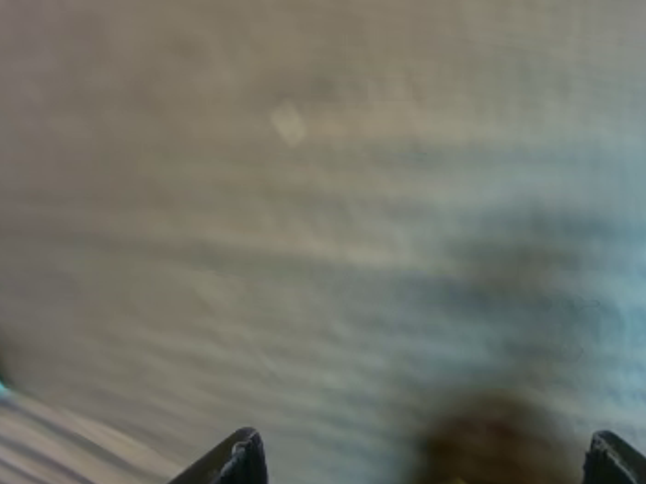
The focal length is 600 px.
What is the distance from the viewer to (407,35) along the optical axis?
17.9 centimetres

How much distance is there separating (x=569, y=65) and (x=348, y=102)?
65 mm

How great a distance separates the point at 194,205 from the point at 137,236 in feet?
0.070

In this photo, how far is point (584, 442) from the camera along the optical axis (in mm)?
144

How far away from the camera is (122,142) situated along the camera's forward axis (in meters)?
0.208

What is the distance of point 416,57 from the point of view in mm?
176

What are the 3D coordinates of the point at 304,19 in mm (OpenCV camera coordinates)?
(-5, -70, 192)

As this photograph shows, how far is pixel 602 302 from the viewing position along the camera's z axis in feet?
0.482

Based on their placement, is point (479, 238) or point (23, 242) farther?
point (23, 242)

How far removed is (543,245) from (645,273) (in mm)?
27

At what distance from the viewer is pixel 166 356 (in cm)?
19.0

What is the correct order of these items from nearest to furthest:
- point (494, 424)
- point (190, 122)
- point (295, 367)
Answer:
point (494, 424)
point (295, 367)
point (190, 122)

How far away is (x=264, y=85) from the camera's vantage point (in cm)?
19.3

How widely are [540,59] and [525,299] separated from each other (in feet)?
0.225

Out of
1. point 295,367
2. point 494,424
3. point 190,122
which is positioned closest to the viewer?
point 494,424

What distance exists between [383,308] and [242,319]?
1.71 inches

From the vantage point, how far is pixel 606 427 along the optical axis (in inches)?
5.60

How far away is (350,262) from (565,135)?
70 mm

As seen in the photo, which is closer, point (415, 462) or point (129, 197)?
point (415, 462)

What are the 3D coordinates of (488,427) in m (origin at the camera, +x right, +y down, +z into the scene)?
(0.044, 0.049, 0.152)

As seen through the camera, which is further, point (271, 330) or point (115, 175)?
point (115, 175)

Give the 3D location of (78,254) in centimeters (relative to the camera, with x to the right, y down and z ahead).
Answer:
(-7.7, 0.4, 20.7)

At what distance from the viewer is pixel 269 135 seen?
0.622 ft
